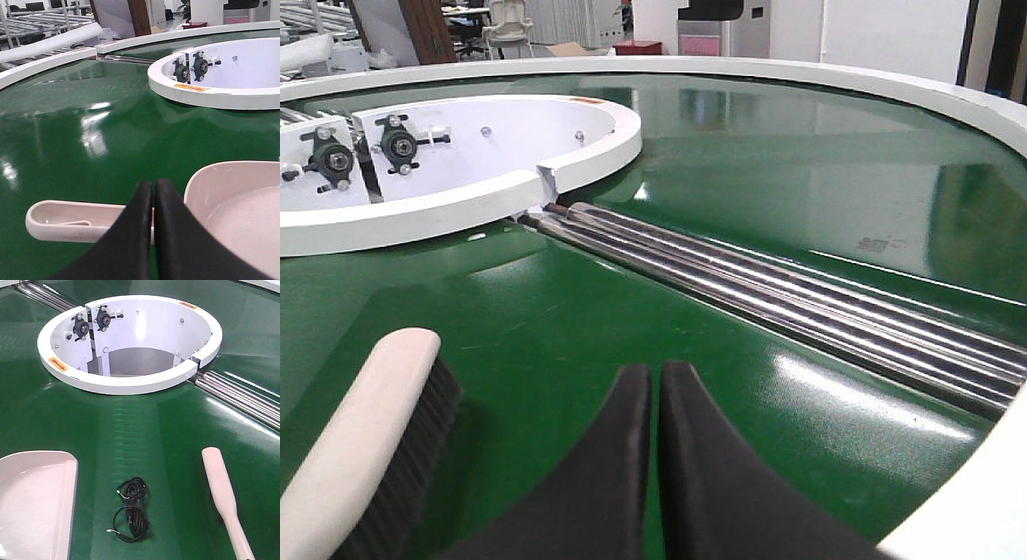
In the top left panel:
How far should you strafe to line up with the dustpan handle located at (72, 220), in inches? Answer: Close to 2.5 in to the left.
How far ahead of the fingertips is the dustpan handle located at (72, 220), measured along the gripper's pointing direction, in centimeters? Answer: 8.7 cm along the approach axis.
